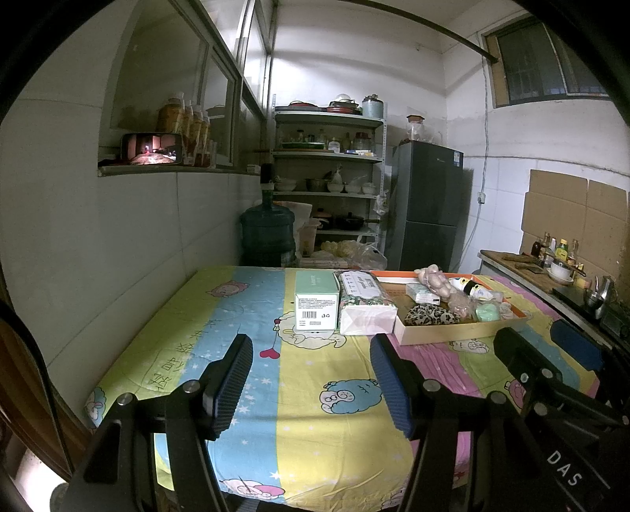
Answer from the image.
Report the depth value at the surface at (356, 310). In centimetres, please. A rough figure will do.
The surface at (356, 310) is at a depth of 34 centimeters.
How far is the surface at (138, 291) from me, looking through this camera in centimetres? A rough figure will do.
Relative to the camera, the surface at (138, 291) sits at a depth of 34 centimeters.
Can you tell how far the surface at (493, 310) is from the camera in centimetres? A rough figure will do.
The estimated depth of the surface at (493, 310) from the camera is 33 centimeters.
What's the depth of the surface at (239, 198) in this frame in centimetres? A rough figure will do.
The surface at (239, 198) appears at a camera distance of 108 centimeters.
